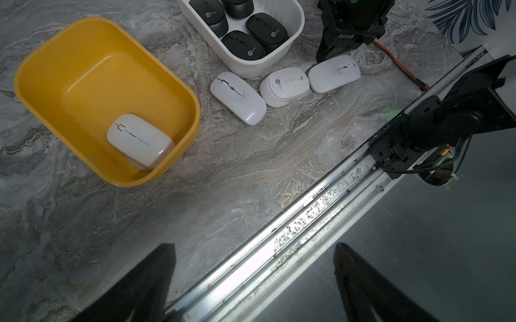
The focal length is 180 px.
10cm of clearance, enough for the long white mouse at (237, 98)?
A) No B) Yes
B
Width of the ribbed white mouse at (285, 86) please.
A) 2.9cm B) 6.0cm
B
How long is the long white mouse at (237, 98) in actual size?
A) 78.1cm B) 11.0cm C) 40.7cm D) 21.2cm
B
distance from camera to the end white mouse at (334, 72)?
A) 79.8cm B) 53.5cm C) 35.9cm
C
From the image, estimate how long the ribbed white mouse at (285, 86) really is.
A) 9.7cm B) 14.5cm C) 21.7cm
A
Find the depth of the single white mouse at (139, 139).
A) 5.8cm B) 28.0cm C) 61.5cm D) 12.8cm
B
